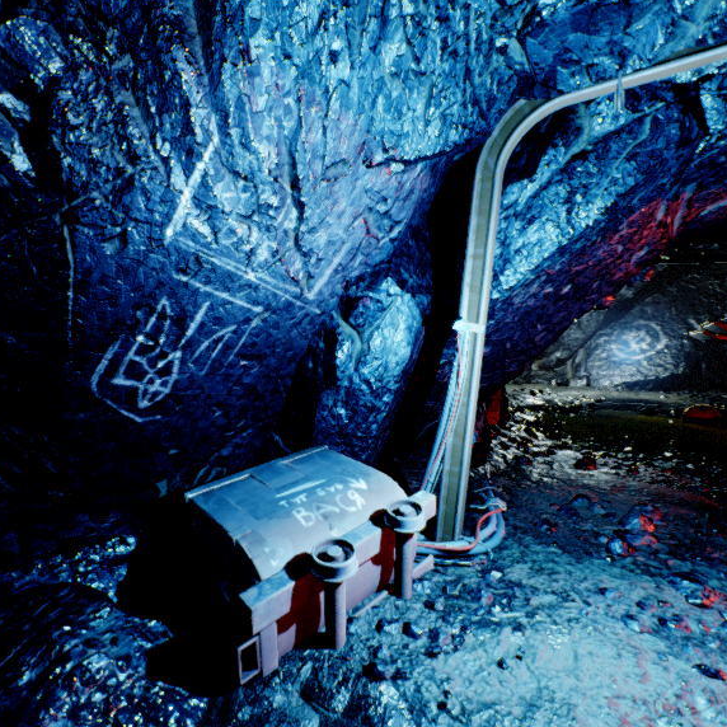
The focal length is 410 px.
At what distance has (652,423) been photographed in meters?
10.8

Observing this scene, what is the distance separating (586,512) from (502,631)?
2.47 metres

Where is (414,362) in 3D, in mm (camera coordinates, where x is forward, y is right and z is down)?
(4149, 518, -5)

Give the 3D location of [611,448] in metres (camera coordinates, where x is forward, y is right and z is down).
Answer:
(8.00, 4.82, 1.64)

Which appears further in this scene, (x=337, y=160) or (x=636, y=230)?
(x=636, y=230)

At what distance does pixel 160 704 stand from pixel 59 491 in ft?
6.02

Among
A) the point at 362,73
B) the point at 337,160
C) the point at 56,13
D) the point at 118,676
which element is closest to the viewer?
the point at 56,13

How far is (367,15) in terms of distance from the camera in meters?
2.28

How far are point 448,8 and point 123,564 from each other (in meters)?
4.05

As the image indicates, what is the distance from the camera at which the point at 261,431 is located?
3.97 meters

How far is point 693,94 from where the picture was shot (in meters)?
3.03

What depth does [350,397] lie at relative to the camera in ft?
12.2

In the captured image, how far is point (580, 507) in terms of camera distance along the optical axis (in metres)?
4.61

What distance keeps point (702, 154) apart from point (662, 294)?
16908 millimetres

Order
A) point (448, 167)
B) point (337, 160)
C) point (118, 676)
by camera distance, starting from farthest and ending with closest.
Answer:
point (448, 167)
point (337, 160)
point (118, 676)

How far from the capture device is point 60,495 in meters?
3.02

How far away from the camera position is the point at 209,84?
2074mm

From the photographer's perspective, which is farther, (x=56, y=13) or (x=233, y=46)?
(x=233, y=46)

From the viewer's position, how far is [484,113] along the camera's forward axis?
3.02 m

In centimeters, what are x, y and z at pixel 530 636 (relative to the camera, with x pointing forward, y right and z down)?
(252, 103, 169)

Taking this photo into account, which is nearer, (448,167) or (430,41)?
(430,41)

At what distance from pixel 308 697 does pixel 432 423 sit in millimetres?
3558

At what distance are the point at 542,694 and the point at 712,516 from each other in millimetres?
3623
